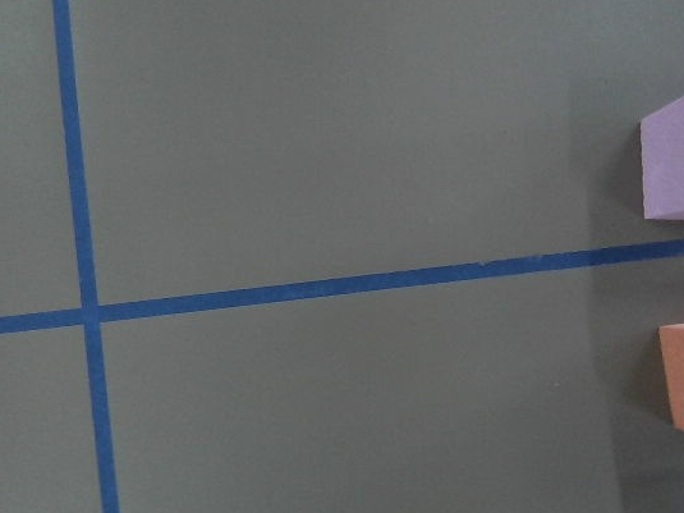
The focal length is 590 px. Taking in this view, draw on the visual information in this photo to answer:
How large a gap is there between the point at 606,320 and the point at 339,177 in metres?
0.179

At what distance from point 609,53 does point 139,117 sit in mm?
286

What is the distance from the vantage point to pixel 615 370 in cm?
35.1

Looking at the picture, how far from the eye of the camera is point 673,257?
1.160 feet

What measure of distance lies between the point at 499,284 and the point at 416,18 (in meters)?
0.168

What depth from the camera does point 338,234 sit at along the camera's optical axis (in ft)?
1.162

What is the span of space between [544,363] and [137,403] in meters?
0.241

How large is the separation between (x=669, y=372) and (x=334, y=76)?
10.36 inches

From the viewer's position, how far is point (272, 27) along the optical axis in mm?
359

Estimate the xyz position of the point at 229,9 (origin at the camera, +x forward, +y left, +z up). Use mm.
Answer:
(359, 68, 150)

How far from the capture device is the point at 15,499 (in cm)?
34.8

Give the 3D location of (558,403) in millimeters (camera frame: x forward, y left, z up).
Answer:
(350, -127, -86)

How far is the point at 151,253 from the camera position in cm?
35.4

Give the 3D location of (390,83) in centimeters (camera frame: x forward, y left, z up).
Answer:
(35.8, -2.9, 10.4)

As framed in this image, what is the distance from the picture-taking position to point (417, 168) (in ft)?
1.168

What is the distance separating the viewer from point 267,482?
0.349 meters

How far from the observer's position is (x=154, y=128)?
356 millimetres

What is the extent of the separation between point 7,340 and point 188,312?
0.360 ft
